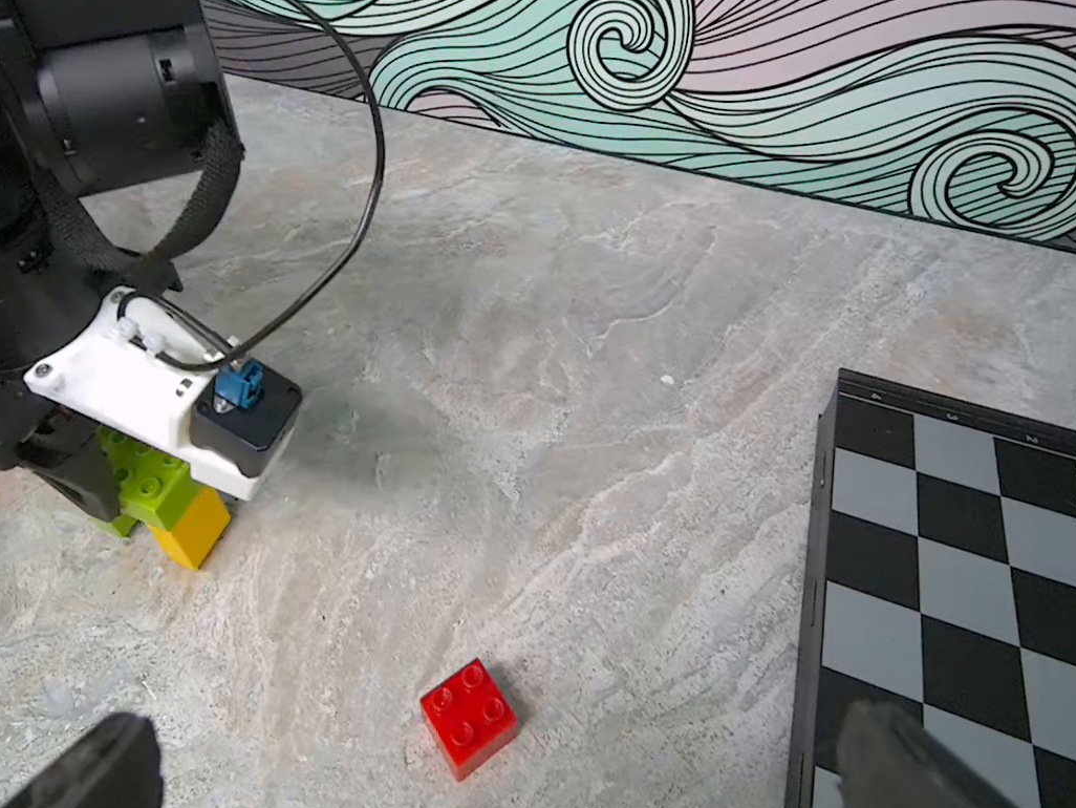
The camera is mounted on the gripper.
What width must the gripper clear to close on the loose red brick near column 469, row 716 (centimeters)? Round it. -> Somewhere near 3 cm.
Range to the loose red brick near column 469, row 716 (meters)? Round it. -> It's roughly 0.30 m from the lens.
